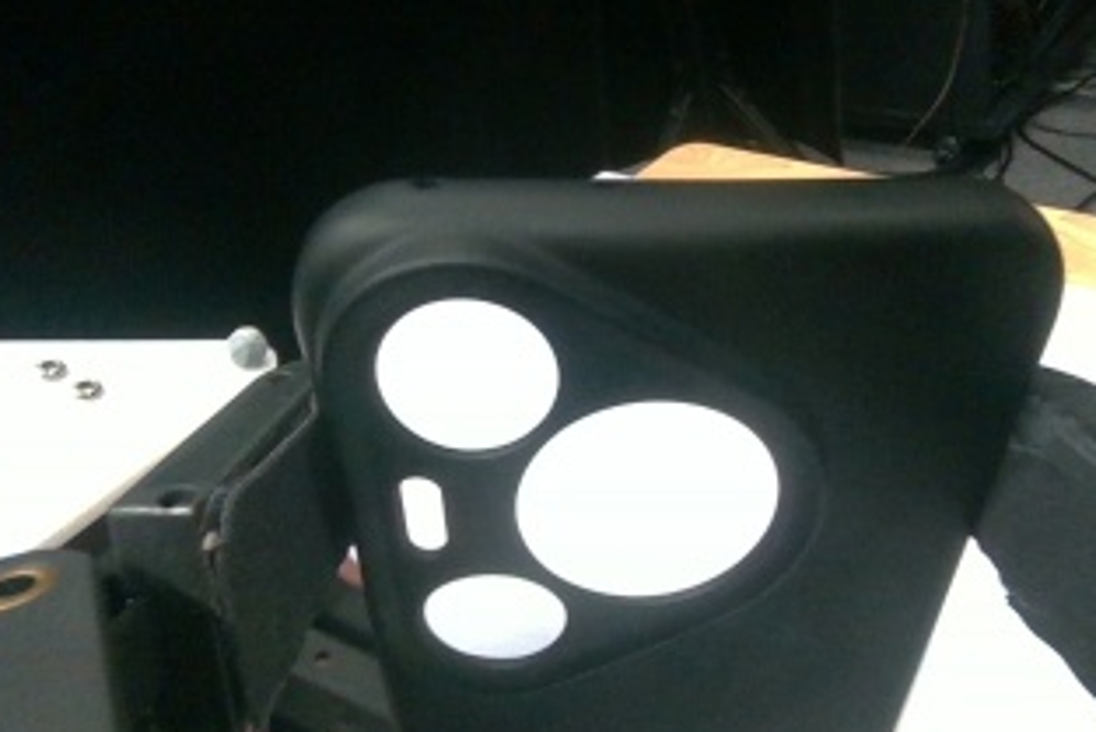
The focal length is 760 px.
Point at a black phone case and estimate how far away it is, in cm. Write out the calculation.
Pixel: (684, 516)
Edges: (346, 481), (994, 476)
Span in pixels = sqrt((994 - 346)**2 + (481 - 476)**2) = 648 px
Real span ~ 7.1 cm
Distance = focal length * real span / span in pixels = 760 * 7.1 / 648 = 8.3 cm
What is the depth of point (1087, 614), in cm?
7.4
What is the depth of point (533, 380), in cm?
7.5
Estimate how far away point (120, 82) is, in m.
0.904
